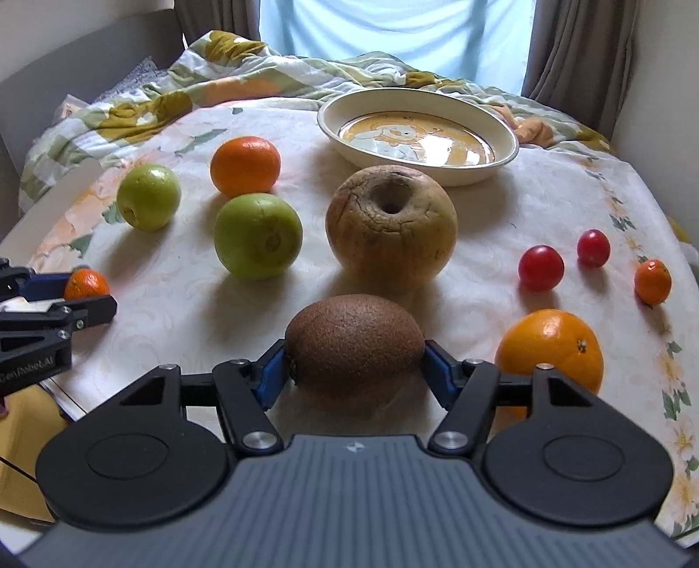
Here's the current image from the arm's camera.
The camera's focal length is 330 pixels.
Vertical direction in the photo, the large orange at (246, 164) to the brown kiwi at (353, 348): down.
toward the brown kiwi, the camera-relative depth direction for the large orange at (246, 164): closer
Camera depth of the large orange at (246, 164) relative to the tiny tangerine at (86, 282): farther.
